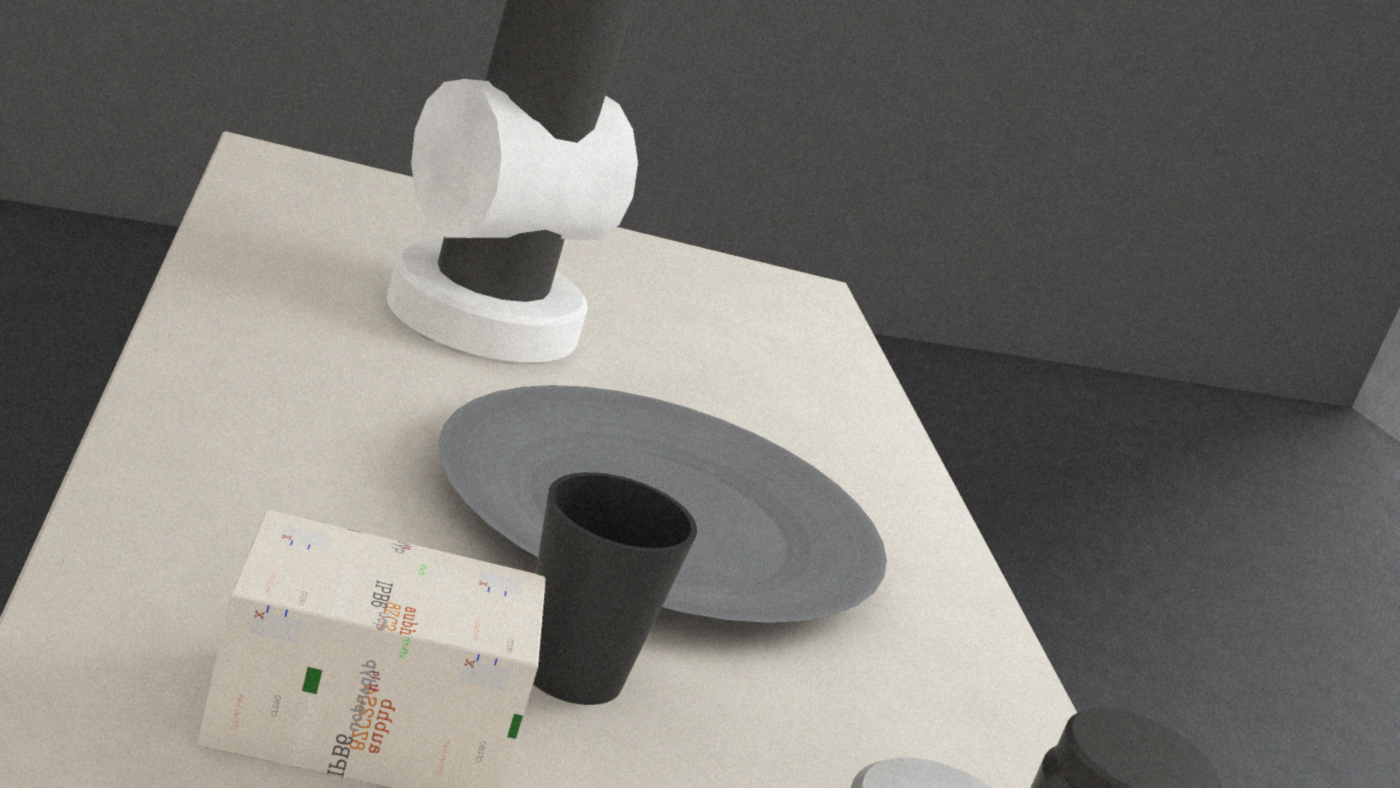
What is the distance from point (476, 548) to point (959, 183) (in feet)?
10.173

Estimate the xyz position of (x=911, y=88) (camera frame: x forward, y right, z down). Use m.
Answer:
(3.750, 0.452, -0.652)

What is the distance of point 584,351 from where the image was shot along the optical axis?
122.2 cm

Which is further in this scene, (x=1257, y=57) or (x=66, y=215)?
(x=1257, y=57)

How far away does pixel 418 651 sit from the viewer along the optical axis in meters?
0.698

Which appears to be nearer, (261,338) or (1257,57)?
(261,338)

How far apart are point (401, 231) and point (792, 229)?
8.287 ft

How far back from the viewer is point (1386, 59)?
4.126 meters

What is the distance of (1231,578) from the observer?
3.309m

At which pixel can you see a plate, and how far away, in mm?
[710, 464], 1093 mm

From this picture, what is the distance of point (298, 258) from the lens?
1223mm

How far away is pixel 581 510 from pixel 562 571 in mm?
52

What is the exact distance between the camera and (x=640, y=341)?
4.169 ft

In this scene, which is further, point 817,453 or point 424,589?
point 817,453

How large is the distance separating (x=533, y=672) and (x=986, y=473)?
2.797 m

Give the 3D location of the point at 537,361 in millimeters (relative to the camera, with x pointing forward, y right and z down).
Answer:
(1169, -108, -22)

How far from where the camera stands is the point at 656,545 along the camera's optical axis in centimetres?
83.8

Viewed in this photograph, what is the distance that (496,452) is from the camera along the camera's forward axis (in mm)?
1011
